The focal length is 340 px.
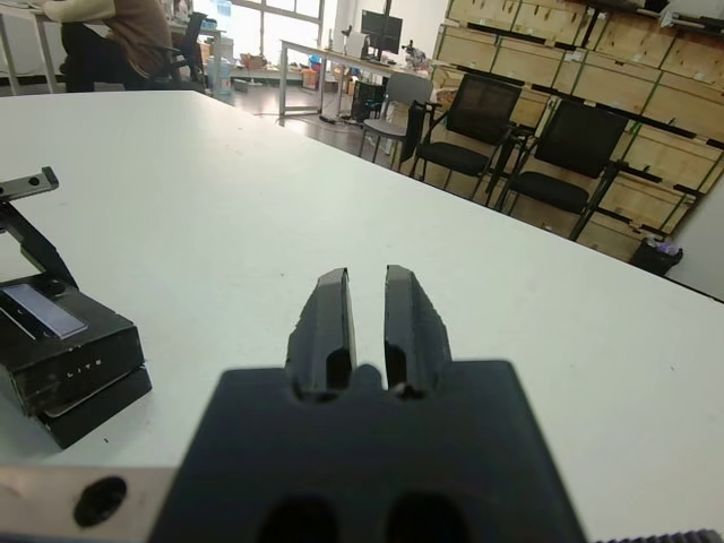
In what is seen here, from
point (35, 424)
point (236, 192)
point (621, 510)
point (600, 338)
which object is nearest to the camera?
point (35, 424)

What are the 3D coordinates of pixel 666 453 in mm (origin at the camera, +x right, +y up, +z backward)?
(213, -119, -239)

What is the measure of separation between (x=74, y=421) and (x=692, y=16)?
3.105 metres

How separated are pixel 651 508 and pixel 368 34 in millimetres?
4314

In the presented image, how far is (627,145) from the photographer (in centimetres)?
203.1

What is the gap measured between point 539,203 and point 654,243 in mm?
705

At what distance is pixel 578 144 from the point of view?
6.743 ft

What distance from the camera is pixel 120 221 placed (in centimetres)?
33.6

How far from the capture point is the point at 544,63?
2.283 m

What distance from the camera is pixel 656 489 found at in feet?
0.702

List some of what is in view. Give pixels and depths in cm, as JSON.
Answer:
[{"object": "shallow black box", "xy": [96, 401], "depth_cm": 17.2}]

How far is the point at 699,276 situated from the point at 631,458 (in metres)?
2.537

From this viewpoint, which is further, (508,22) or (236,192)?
(508,22)

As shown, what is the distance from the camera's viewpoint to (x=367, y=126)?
2374 millimetres

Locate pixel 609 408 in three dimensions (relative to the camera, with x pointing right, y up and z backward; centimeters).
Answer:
(18.5, -9.4, -26.3)

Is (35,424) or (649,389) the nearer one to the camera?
(35,424)

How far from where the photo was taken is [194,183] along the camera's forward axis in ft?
1.429

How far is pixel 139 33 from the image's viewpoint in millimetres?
1903
